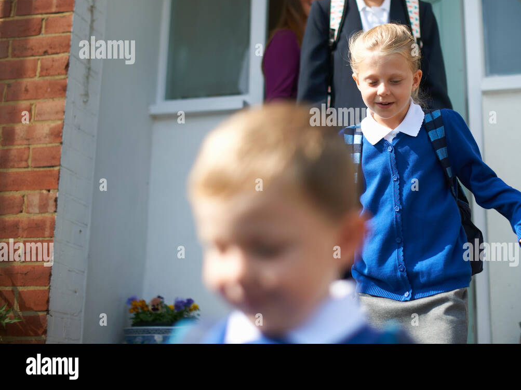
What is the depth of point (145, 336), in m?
3.49
